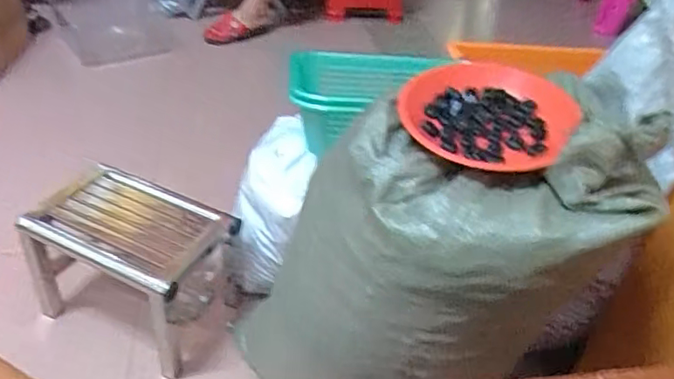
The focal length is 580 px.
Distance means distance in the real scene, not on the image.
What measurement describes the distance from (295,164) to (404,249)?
17.70 inches

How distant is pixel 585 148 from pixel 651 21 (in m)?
0.200

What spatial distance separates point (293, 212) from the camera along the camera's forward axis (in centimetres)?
92.2

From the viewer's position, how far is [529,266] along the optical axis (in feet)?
1.724

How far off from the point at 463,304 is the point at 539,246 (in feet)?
0.304

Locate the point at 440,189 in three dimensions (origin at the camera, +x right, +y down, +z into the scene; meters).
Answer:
(0.103, 0.000, 0.574)

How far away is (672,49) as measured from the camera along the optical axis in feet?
1.991

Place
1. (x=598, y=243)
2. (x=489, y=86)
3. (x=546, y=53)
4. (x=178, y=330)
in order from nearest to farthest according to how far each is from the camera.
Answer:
(x=598, y=243), (x=489, y=86), (x=178, y=330), (x=546, y=53)

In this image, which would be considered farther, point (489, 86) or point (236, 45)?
point (236, 45)

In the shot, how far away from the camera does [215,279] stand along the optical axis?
1.092m

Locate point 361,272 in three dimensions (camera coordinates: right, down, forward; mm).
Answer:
(26, 89, 619)

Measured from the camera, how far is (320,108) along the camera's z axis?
2.902 ft

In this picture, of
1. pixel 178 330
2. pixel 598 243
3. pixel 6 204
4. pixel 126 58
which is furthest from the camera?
pixel 6 204

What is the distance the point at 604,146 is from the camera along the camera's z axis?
0.531 metres

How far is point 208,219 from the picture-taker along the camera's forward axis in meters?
0.961

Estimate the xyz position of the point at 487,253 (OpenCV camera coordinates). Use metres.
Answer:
(0.140, 0.060, 0.536)

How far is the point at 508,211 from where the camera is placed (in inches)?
21.20

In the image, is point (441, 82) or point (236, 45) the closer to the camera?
point (441, 82)

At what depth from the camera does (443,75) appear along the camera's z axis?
662 mm

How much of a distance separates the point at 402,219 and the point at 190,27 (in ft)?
5.267

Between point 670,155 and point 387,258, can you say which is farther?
point 670,155

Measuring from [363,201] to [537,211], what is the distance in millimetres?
172

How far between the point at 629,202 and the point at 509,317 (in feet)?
0.525
